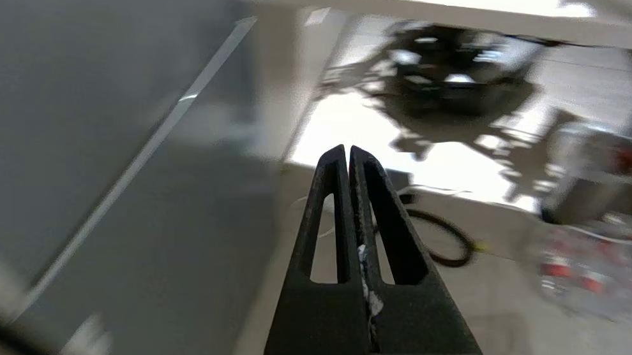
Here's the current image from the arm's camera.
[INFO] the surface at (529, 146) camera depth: 1.7 m
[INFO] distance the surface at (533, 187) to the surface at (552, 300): 0.4 m
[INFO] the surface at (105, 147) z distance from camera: 0.5 m
